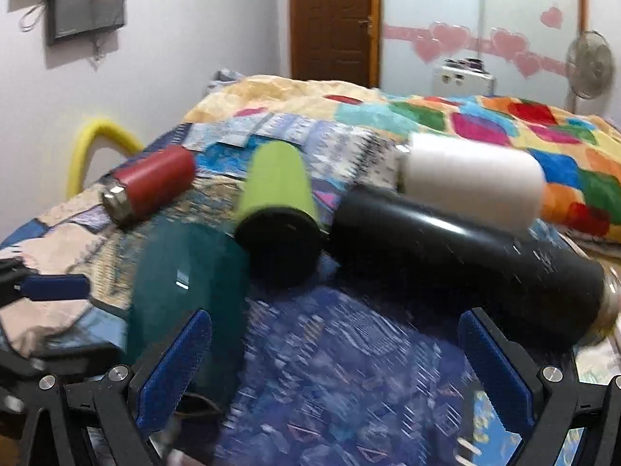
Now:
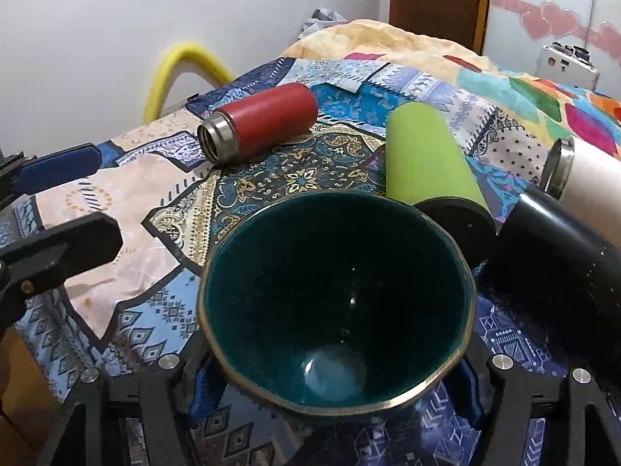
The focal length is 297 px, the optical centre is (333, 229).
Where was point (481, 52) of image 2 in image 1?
[375, 85]
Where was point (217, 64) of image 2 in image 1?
[129, 137]
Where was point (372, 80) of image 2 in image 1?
[256, 131]
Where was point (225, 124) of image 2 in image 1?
[120, 189]
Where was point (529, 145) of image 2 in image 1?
hidden
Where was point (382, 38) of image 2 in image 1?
[271, 90]
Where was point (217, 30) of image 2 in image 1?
[127, 103]
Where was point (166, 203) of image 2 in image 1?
[80, 260]
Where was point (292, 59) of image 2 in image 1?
[190, 124]
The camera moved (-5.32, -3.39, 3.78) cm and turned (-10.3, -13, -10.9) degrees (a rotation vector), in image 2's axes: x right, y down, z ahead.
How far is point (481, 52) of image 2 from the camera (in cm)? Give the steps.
Same point in image 1: (375, 85)
Lens distortion: too large to triangulate
Estimated depth ≈ 156.7 cm
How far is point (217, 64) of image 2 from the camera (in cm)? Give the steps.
Same point in image 1: (129, 137)
Lens distortion: too large to triangulate
Estimated depth ≈ 117.6 cm
